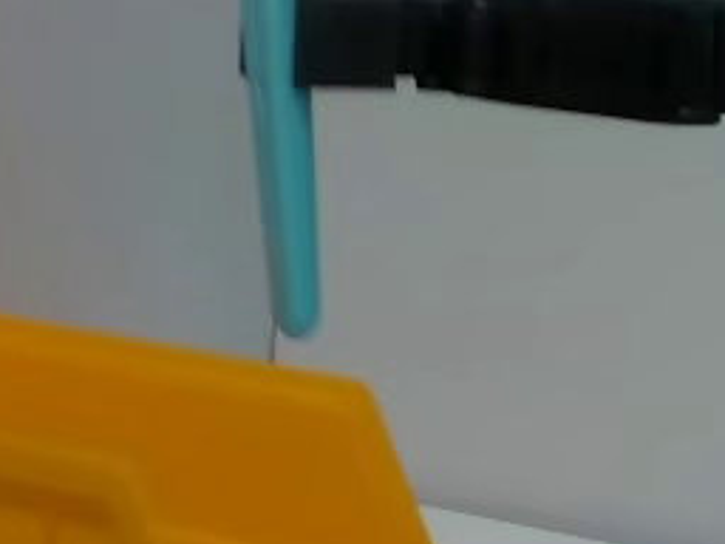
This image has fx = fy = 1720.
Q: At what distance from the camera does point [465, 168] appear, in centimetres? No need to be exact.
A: about 86 centimetres
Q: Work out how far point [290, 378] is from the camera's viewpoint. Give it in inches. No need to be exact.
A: about 22 inches
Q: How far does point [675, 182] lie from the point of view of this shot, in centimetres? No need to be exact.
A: about 82 centimetres
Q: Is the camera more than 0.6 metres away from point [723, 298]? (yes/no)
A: yes
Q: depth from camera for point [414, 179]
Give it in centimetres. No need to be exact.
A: about 87 centimetres
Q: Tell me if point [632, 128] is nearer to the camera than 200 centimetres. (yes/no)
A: yes
